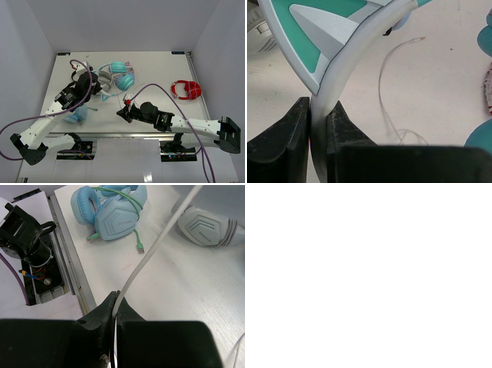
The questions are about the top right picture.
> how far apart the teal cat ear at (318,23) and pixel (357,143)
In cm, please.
5.1 centimetres
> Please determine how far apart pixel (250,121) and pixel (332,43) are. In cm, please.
32.3 centimetres
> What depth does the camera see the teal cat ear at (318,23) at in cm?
10.3 centimetres
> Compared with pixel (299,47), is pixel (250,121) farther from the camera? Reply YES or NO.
YES
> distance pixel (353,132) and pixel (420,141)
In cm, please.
45.9 centimetres
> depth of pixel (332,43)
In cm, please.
10.6 centimetres
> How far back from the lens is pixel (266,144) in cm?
7.9 centimetres
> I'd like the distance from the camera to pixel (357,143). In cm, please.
8.5 centimetres
